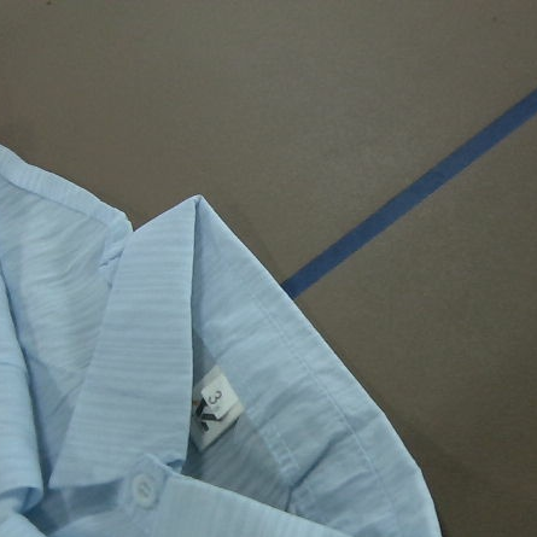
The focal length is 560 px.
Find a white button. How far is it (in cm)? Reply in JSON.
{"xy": [145, 488], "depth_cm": 20.3}
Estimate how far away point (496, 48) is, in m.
0.26
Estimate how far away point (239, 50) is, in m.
0.32
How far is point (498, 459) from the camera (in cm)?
18.9
